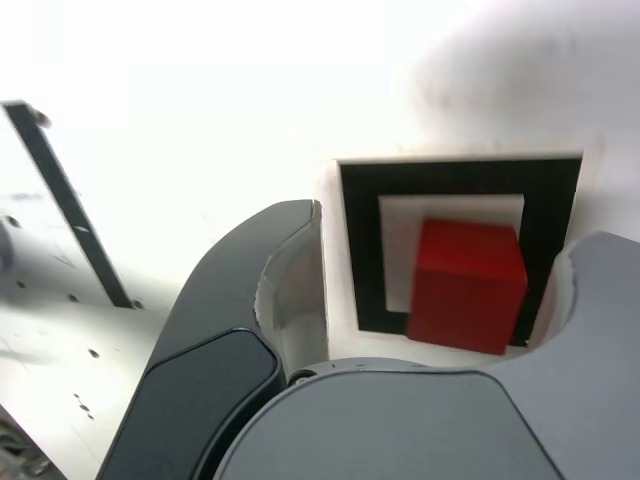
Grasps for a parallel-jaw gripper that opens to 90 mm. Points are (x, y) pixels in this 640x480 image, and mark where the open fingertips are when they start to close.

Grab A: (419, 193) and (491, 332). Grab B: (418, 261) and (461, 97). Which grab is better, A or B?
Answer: A

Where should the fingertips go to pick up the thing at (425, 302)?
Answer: [[393, 261], [534, 281]]

